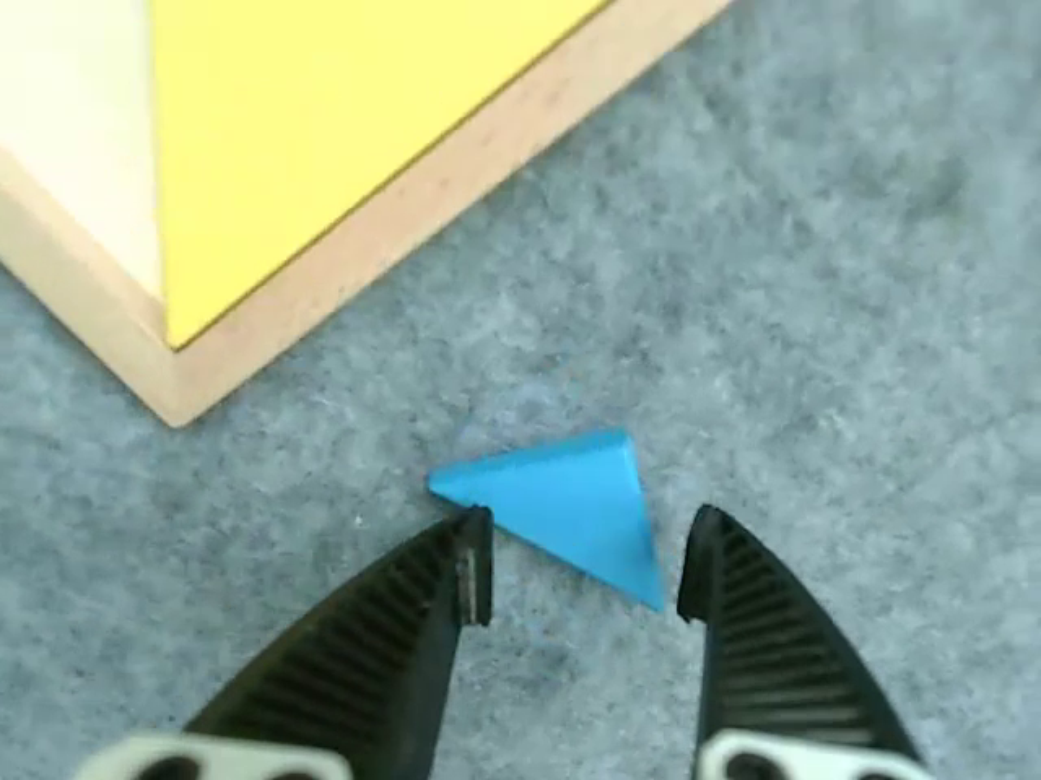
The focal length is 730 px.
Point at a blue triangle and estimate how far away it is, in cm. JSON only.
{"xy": [570, 496], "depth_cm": 11.9}
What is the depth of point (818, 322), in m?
0.121
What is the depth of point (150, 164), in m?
0.109
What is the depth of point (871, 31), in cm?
10.6
